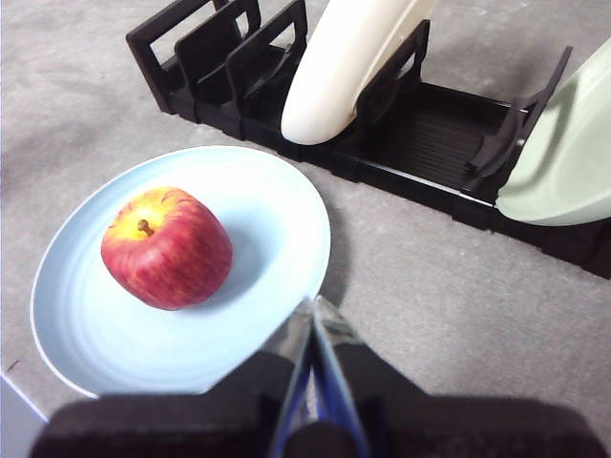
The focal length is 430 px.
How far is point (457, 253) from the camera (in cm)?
28.9
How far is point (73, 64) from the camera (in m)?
0.505
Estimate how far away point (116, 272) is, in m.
0.235
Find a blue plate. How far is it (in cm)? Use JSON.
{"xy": [102, 341], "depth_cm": 27.4}
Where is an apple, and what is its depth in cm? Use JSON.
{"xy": [166, 247], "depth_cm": 23.2}
